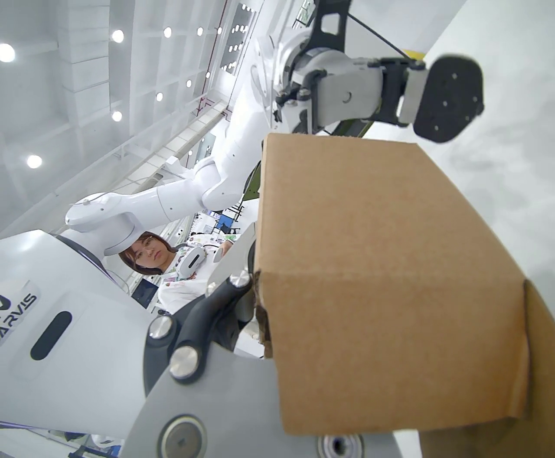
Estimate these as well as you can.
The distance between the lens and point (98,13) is 2.9 m.
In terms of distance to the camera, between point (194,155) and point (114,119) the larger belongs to point (194,155).
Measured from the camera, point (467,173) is 0.2 m away.
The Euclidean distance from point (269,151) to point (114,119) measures 5.6 m.
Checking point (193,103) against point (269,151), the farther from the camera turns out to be point (193,103).
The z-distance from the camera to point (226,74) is 5.7 m.
